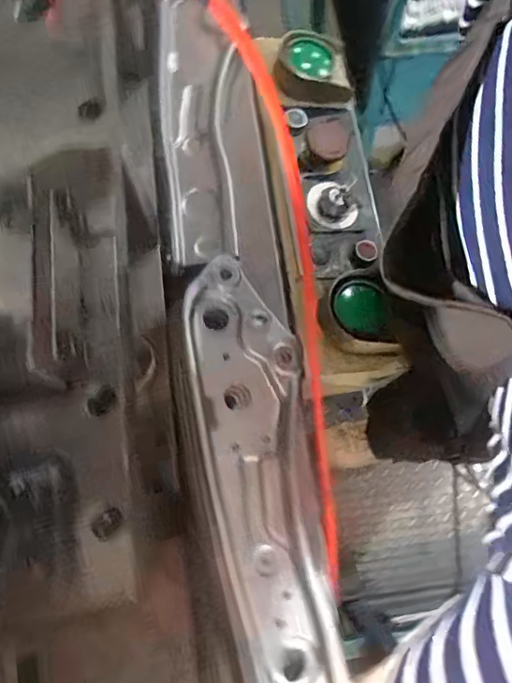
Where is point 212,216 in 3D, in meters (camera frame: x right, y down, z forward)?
(-0.051, -0.151, 0.658)

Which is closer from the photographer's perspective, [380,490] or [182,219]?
[182,219]

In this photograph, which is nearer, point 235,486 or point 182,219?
point 235,486

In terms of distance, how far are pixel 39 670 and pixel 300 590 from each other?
25.1 cm

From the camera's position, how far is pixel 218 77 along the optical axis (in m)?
0.66

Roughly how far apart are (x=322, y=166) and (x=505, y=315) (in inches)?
19.45

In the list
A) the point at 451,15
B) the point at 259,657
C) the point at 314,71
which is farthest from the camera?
the point at 451,15

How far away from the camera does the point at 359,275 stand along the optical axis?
2.087 ft

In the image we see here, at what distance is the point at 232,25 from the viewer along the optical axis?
13.38 inches

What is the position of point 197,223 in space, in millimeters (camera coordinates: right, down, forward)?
(-68, -141, 648)

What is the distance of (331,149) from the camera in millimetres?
714

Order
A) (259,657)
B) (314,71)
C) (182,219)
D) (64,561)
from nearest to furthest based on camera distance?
(64,561), (259,657), (182,219), (314,71)

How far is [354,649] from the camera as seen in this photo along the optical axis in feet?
2.92

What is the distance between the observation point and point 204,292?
0.51 m

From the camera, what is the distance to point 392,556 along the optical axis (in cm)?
125.9

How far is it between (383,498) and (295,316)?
81.2 cm

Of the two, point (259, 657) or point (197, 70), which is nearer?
point (259, 657)

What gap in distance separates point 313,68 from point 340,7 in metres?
0.27

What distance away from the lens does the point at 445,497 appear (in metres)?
1.28

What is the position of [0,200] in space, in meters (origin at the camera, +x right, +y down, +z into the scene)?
(-0.158, -0.088, 0.342)

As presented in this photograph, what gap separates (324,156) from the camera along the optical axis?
71.0 centimetres

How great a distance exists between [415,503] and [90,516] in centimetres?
109.0

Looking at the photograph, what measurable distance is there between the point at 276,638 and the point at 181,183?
494 mm
